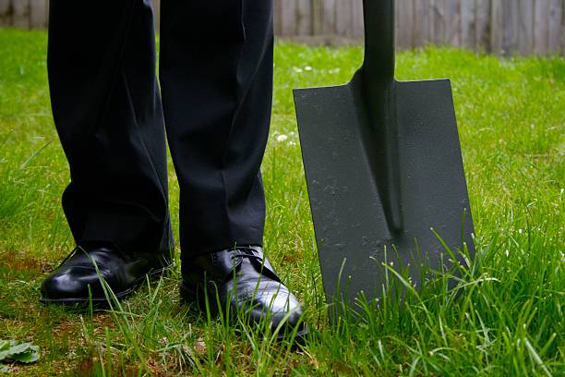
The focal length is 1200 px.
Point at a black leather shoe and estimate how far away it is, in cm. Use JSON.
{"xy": [109, 268], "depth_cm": 162.8}
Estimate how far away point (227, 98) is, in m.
1.53
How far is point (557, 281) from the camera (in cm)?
142.2
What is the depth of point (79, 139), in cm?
163.9
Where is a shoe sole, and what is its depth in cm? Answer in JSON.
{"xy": [104, 299], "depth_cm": 159.6}
